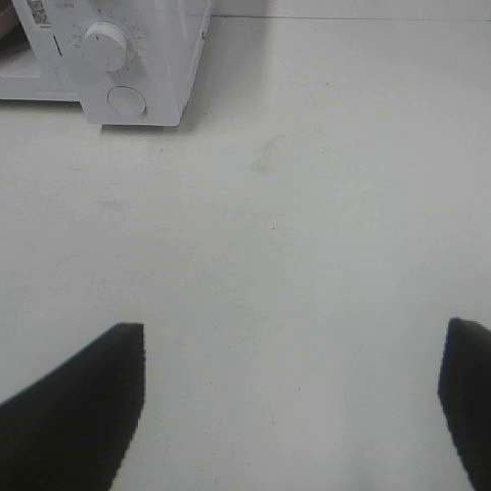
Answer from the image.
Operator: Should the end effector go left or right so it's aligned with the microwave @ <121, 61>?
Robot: Left.
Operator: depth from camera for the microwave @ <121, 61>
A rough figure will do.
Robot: Roughly 44 centimetres.
